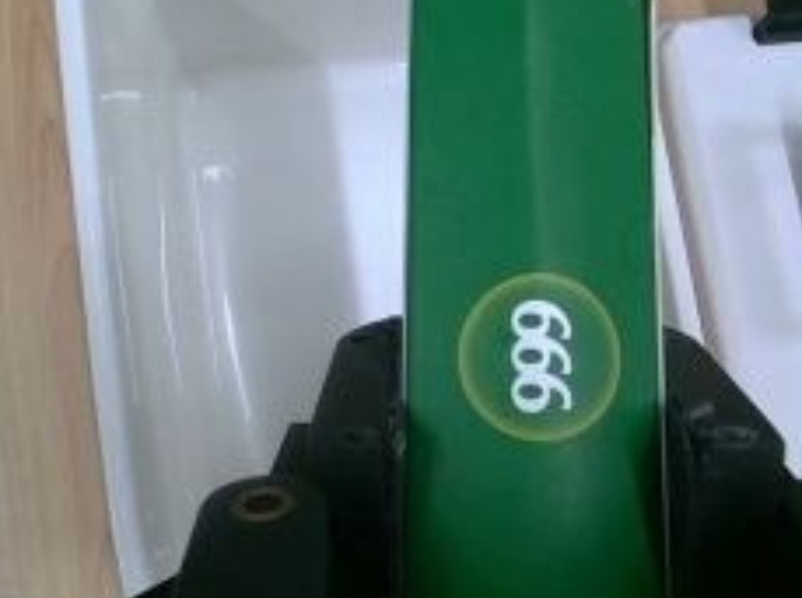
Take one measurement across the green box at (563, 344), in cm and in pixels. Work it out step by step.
True span: about 2.8 cm
Edge pixels: (408, 344), (656, 344)
Span in pixels = 656 - 408 = 248 px
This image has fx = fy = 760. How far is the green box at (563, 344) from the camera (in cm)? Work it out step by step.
Depth = focal length * true span / span in pixels = 760 * 2.8 / 248 = 8.6 cm
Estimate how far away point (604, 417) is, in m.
0.08
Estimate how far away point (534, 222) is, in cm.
8.7
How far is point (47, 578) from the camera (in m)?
0.32
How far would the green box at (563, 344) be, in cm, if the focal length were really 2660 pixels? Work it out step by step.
Depth = focal length * true span / span in pixels = 2660 * 2.8 / 248 = 30.0 cm
